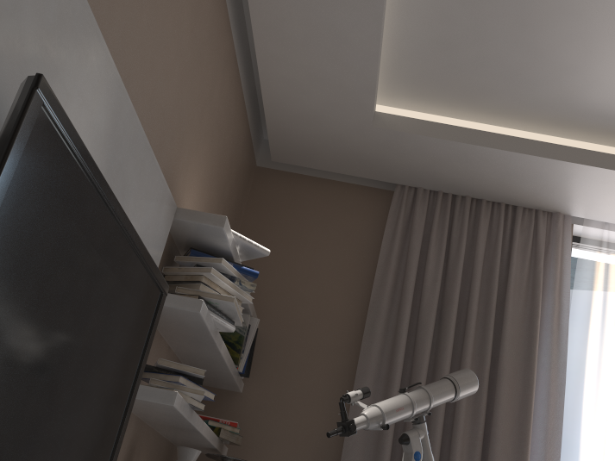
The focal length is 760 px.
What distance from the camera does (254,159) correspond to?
14.0 feet

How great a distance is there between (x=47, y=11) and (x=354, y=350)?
2.66 metres

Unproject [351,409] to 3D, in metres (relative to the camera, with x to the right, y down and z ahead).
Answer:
(0.22, 0.88, 3.72)

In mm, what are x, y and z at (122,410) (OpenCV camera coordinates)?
(-511, 502, 2148)

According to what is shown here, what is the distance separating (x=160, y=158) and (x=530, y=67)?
1.71 meters

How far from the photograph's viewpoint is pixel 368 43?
3.16 m

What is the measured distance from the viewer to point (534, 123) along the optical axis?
372 cm

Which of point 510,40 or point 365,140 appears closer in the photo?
point 510,40

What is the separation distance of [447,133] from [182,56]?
151 centimetres

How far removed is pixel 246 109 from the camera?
3855 millimetres

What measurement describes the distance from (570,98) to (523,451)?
1676 mm

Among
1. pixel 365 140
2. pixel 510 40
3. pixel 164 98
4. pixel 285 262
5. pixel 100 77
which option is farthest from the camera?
pixel 285 262

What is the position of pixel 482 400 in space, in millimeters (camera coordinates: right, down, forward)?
(856, 833, 3645)

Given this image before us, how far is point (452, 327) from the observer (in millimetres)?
3796

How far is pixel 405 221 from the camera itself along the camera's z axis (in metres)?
4.14

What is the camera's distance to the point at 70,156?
154cm

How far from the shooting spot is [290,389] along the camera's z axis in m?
3.86

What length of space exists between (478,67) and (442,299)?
4.04 feet

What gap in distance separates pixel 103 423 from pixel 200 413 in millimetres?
1862

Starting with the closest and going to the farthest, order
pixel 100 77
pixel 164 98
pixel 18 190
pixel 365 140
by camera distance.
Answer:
pixel 18 190 → pixel 100 77 → pixel 164 98 → pixel 365 140

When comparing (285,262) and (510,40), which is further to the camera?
(285,262)

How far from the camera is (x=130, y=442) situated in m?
2.93

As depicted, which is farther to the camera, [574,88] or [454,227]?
[454,227]
